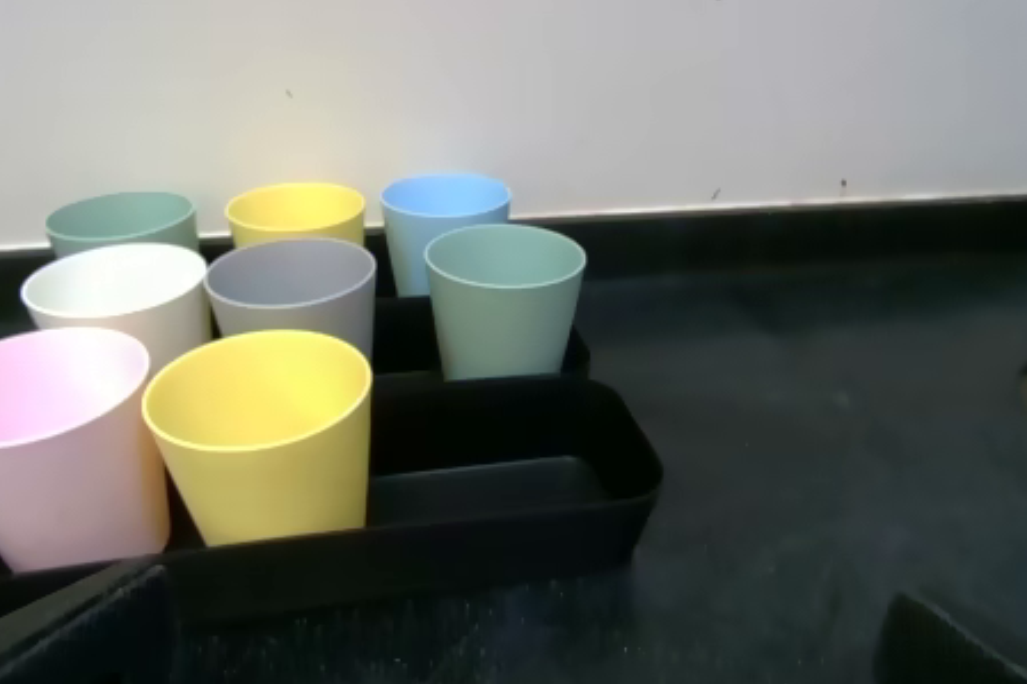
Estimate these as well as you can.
To place a cup beside the yellow cup located at (257, 408) on the side away from the pink cup located at (24, 415), should it go left or right of the yellow cup located at (257, 408) in the image?
=> right
If a box is put right beside the pink cup located at (24, 415) on its left-hand side in the picture, is it horizontally closer to the yellow cup located at (257, 408) than the pink cup located at (24, 415) is?
=> no
